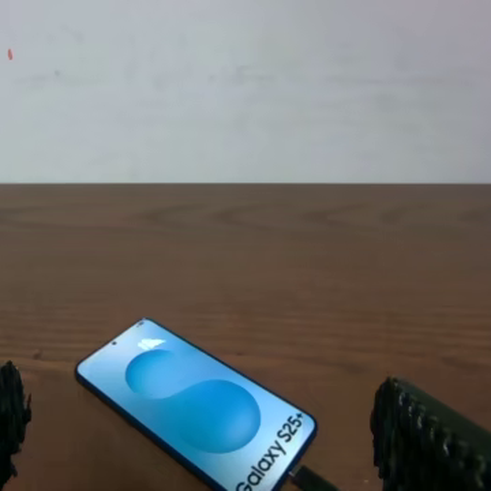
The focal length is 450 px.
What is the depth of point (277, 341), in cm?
35.1
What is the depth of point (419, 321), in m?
0.376
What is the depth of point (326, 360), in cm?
33.5
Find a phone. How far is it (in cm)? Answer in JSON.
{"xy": [231, 430], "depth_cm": 27.1}
